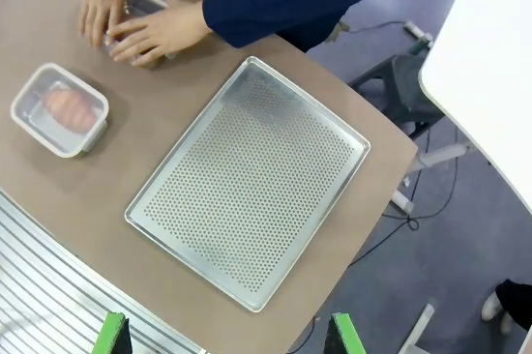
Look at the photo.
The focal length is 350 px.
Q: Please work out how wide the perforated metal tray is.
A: 30.9 centimetres wide.
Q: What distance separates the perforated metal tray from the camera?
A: Somewhere near 64.4 centimetres.
